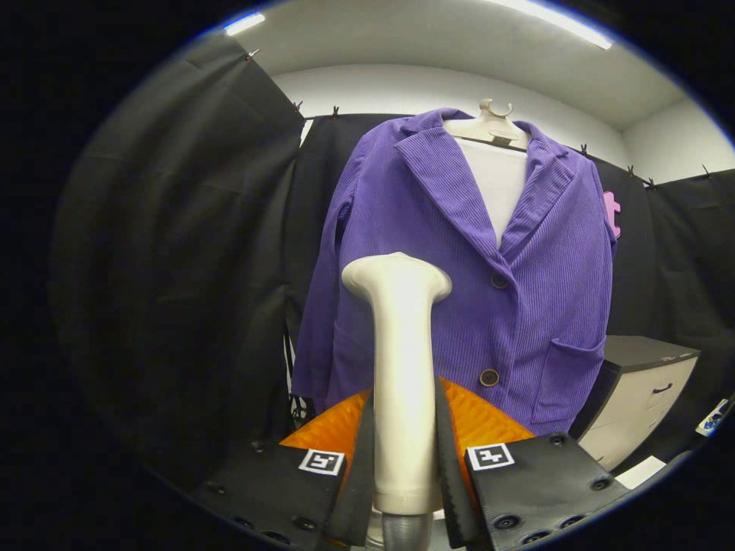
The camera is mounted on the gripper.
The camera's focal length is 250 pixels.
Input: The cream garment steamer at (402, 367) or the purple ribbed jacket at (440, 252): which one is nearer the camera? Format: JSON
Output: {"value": "cream garment steamer"}
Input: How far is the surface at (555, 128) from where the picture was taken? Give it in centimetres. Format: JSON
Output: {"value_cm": 113.5}
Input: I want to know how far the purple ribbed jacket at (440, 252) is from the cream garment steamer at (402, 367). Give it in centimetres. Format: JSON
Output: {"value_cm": 18.5}
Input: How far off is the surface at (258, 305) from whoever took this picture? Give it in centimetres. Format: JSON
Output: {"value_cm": 93.6}
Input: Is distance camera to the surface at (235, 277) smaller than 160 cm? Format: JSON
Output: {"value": true}
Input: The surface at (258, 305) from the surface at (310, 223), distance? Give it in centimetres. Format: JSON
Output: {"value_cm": 46.1}
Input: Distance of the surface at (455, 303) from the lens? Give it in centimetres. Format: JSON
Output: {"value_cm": 26.0}
